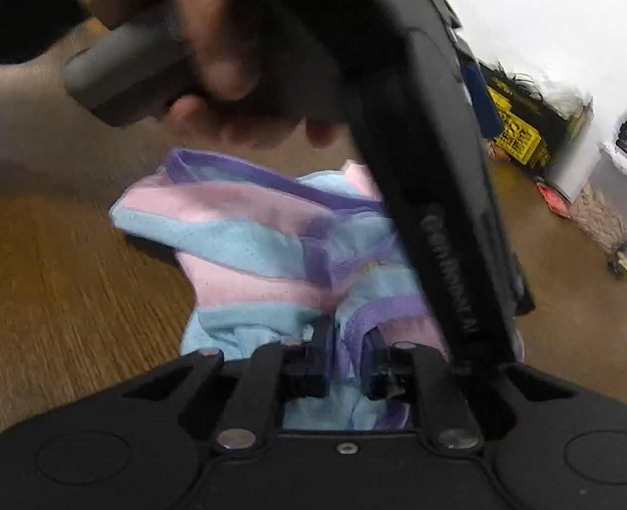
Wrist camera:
Measure point (x=384, y=14) to point (x=460, y=405), straight line. Use cm.
Answer: 8 cm
Say the depth of point (x=51, y=239). Use cm.
Answer: 16 cm
Need depth of point (x=460, y=405) from the camera. Use cm.
Answer: 6 cm
distance from camera to point (x=444, y=273) in cm?
Answer: 8 cm
Depth estimate for point (x=584, y=367), please. Use cm.
Answer: 22 cm
